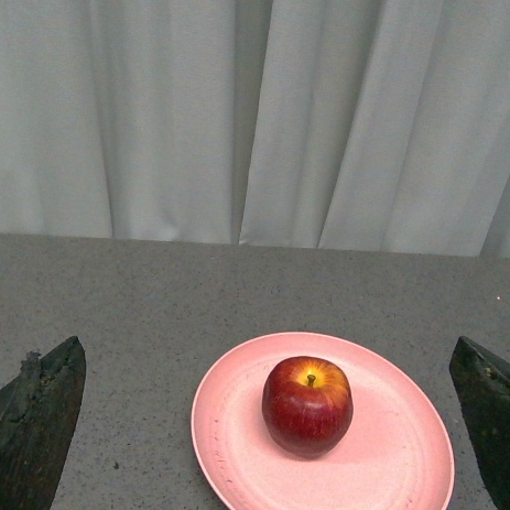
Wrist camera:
If this photo were rotated 180 degrees, would the plate at (386, 478) end up right of centre?
Answer: No.
Say the plate at (386, 478) is blown rightward. Does it drift toward the edge or the middle of the image?
Answer: The edge.
